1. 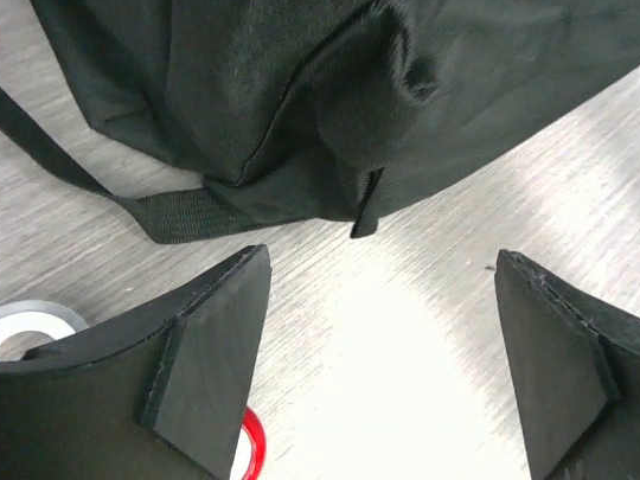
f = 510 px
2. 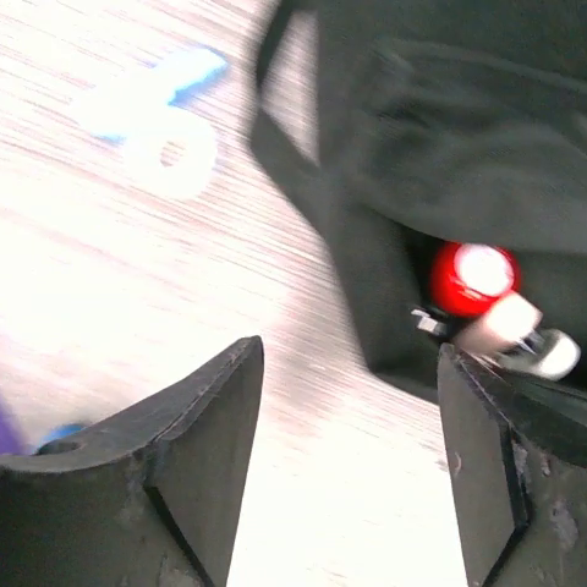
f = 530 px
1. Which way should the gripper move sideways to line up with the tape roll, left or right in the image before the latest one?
left
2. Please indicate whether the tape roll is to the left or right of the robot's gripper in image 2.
left
